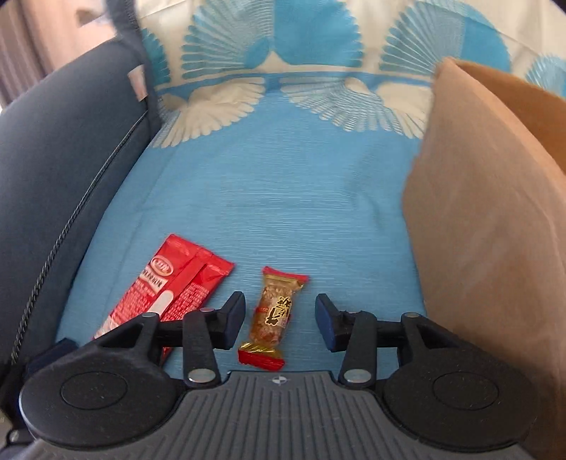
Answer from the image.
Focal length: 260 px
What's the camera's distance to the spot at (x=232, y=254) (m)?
0.198 m

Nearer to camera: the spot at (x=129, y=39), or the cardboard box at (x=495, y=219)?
The cardboard box at (x=495, y=219)

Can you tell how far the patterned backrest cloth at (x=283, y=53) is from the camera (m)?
0.312 m

